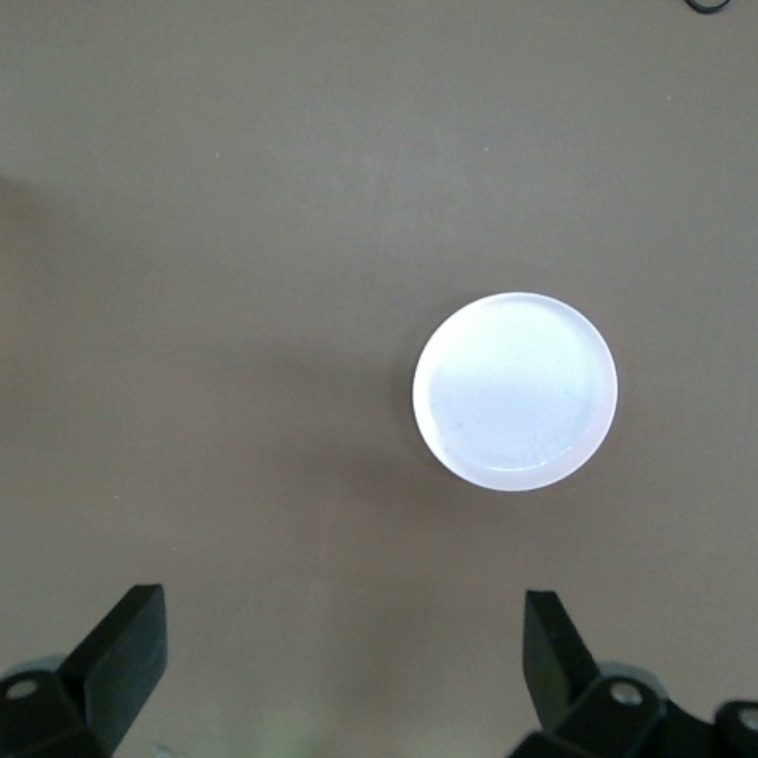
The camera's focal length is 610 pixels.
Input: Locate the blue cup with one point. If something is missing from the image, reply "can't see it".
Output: can't see it
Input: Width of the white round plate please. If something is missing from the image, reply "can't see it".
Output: 18.7 cm
